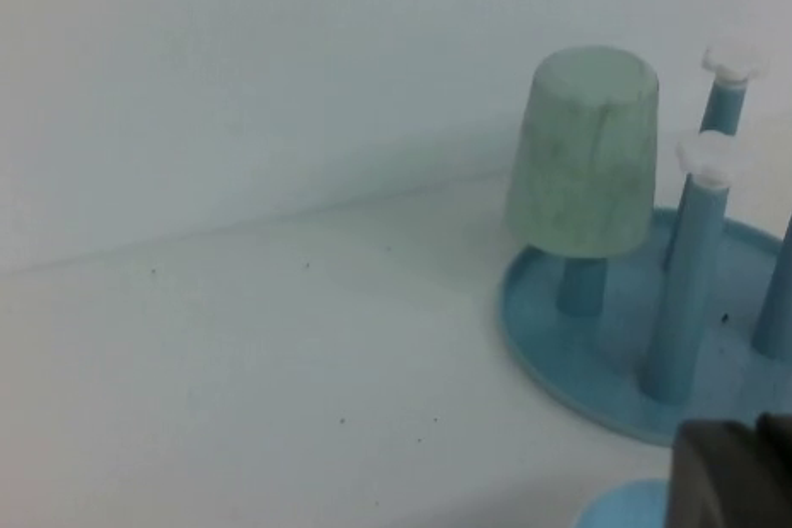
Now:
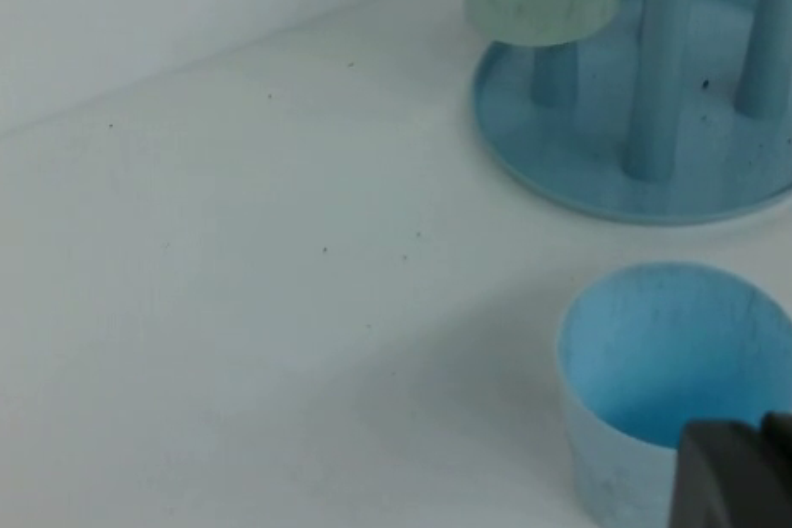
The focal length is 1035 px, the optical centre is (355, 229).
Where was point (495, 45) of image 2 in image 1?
[529, 250]
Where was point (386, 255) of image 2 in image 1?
[400, 436]
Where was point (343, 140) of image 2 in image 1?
[372, 319]
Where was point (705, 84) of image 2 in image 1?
[725, 318]
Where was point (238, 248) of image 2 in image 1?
[256, 407]
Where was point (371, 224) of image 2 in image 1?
[389, 403]
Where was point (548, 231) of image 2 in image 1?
[561, 436]
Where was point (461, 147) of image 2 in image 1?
[485, 342]
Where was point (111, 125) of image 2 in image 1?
[153, 272]
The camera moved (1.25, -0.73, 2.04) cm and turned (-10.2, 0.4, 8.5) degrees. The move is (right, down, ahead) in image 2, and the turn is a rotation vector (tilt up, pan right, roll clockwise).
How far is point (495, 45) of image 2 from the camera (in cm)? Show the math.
Match in image 1: (529, 250)
Lens distortion: small
Without the rotation = (529, 250) rotated by (10.2, -0.4, -8.5) degrees = (511, 39)
Parallax in x = 511 - 495 = 16 px
Pixels from centre = 511 - 355 = 156 px
Depth = (focal length × move right - pixels from centre × move ahead) / parallax = (1035 × 1.25 - 156 × 2.04) / 16 = (1293.75 - 318.24) / 16 = 975.51 / 16 = 61.0 cm
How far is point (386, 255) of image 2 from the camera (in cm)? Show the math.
Match in image 1: (400, 436)
Lens distortion: small
Without the rotation = (400, 436) rotated by (10.2, -0.4, -8.5) degrees = (408, 242)
Parallax in x = 408 - 386 = 22 px
Pixels from centre = 408 - 355 = 53 px
Depth = (focal length × move right - pixels from centre × move ahead) / parallax = (1035 × 1.25 - 53 × 2.04) / 22 = (1293.75 - 108.12) / 22 = 1185.63 / 22 = 53.9 cm
